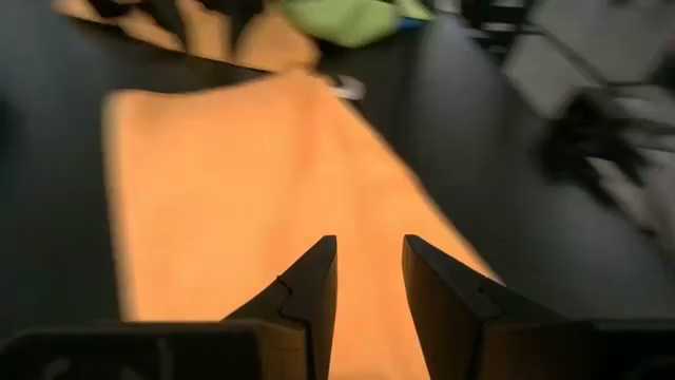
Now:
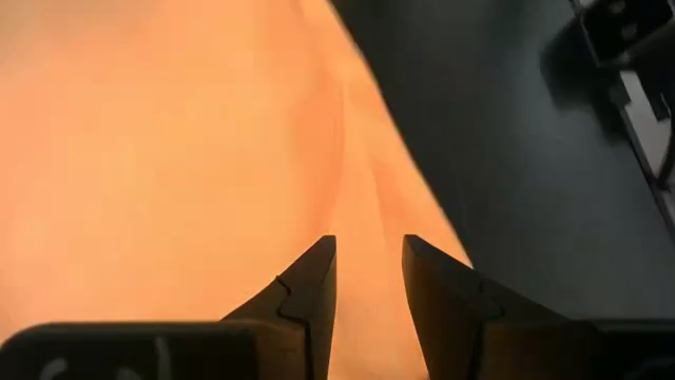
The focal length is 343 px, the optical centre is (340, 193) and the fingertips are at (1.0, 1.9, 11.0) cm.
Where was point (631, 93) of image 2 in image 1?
[601, 172]
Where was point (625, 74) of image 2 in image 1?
[592, 159]
